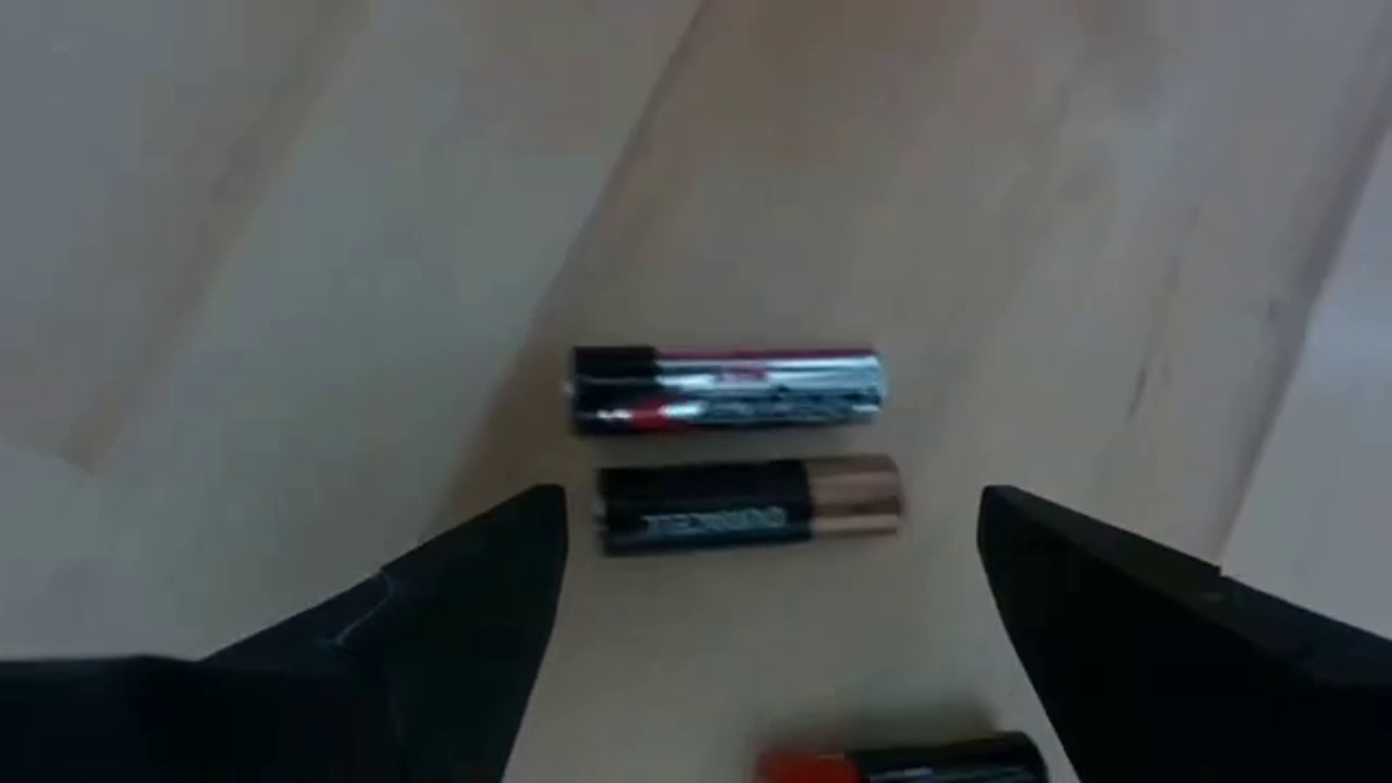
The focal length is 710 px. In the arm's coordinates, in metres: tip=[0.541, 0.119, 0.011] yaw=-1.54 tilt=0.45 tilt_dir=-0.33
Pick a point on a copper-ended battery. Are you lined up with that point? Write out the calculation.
Copper-ended battery: at (751, 505)
Going straight down, the gripper lands at: (769, 516)
Gap right in the image ≈ -0.003 m
Gap up in the image ≈ 0.001 m
Image right, in the arm's axes = (cos(yaw), sin(yaw)) = (cos(-1.54), sin(-1.54)) = (0.031, -1.000)
Image up, in the arm's axes = (-sin(yaw), cos(yaw)) = (1.000, 0.031)
Move = gap right × image right + gap up × image up = -0.003 × (0.031, -1.000) + 0.001 × (1.000, 0.031) = (0.001, 0.003) m
Goal = tip + move = (0.541, 0.119) + (0.001, 0.003) = (0.542, 0.122) m
Distance to move = √(0.001² + 0.003²) = 0.003 m
Lined up (within 0.02 m)? 0.003 < 0.02, so yes
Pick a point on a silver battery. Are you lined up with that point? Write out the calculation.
Silver battery: at (729, 388)
Going straight down, the gripper lands at: (769, 516)
Gap right in the image ≈ -0.006 m
Gap up in the image ≈ 0.019 m
Image right, in the arm's axes = (cos(yaw), sin(yaw)) = (cos(-1.54), sin(-1.54)) = (0.031, -1.000)
Image up, in the arm's axes = (-sin(yaw), cos(yaw)) = (1.000, 0.031)
Move = gap right × image right + gap up × image up = -0.006 × (0.031, -1.000) + 0.019 × (1.000, 0.031) = (0.019, 0.007) m
Goal = tip + move = (0.541, 0.119) + (0.019, 0.007) = (0.560, 0.126) m
Distance to move = √(0.019² + 0.007²) = 0.02025 m
Lined up (within 0.02 m)? 0.02025 ≥ 0.02, so no
